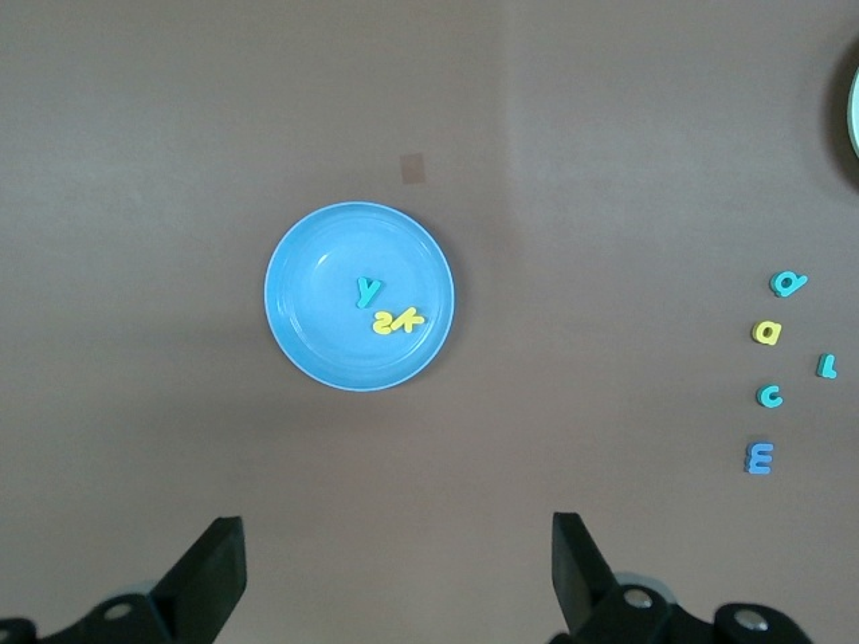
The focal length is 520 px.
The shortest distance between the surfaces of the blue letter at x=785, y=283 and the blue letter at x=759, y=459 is 16.5 cm.
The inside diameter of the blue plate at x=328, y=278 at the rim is 18.5 cm.
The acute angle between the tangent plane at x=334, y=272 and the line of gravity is 89°.
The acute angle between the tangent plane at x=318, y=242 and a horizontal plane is 23°.
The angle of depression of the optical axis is 81°.
